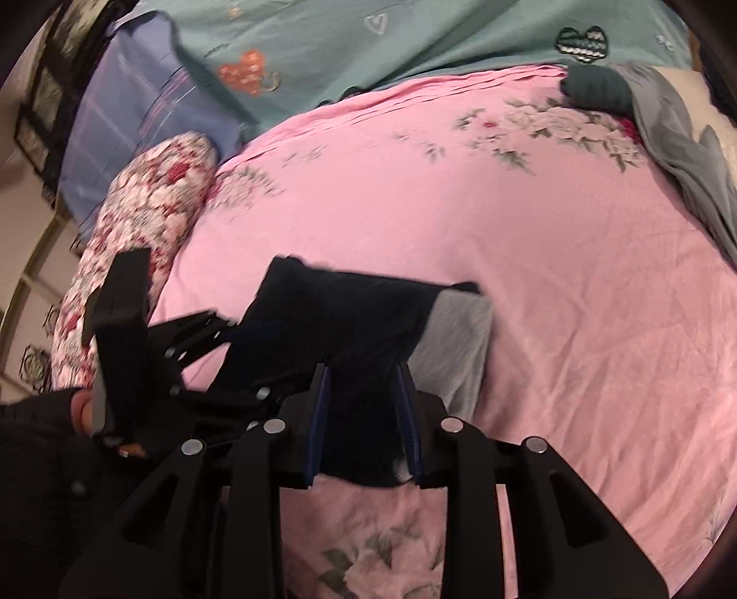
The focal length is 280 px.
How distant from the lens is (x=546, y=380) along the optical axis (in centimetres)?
16.0

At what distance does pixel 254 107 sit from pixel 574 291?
0.798 m

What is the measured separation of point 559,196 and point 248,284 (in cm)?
39.7

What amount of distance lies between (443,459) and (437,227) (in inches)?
9.61

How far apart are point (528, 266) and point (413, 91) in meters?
0.433

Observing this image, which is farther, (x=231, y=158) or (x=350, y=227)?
(x=231, y=158)

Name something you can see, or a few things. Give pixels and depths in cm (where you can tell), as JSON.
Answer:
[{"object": "grey garment", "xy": [460, 341]}, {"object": "red floral pillow", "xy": [152, 197], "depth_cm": 51.8}, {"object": "pants", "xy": [349, 314]}]

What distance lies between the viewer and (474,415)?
17.1cm

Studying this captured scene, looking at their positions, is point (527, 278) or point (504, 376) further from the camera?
point (527, 278)

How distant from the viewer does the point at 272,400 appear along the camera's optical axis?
0.537ft

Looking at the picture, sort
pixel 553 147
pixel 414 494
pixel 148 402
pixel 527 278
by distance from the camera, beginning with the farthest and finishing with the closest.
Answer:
pixel 553 147
pixel 527 278
pixel 414 494
pixel 148 402

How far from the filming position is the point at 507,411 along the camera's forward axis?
161mm

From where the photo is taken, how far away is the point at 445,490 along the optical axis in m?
0.149

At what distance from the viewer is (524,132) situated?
290 mm

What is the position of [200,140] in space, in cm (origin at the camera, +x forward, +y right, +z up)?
(58.5, -44.7, 43.6)

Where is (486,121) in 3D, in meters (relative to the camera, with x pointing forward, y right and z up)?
(0.328, 0.180, 0.264)

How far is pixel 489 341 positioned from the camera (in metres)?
0.195

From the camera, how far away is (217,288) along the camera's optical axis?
15.79 inches
